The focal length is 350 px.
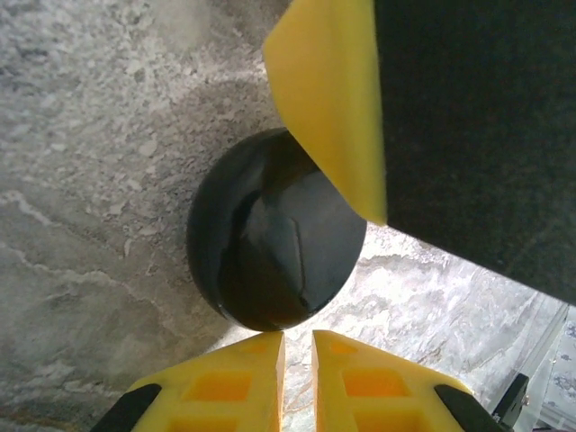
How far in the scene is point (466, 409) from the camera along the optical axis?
0.184ft

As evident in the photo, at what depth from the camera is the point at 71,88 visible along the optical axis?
60 millimetres

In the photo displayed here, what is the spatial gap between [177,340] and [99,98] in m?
0.058

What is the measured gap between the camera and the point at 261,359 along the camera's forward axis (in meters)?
0.072

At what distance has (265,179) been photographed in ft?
0.227

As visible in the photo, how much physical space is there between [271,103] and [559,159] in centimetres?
6.6

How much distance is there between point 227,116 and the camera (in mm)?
81

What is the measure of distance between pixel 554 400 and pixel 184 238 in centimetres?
77.6

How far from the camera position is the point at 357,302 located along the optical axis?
13.8 centimetres

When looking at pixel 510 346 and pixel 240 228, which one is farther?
pixel 510 346

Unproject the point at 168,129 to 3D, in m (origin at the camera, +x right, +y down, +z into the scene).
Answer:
(-0.026, -0.018, 0.073)

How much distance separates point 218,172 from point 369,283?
90mm

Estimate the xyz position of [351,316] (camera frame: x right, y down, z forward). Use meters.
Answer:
(0.023, 0.039, 0.138)

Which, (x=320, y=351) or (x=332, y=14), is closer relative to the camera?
(x=332, y=14)

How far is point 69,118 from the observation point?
0.061 meters

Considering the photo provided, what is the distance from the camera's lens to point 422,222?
47 millimetres

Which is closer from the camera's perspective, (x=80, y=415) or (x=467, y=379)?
(x=80, y=415)

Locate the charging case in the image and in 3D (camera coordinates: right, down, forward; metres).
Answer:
(271,235), at (-0.004, 0.004, 0.072)
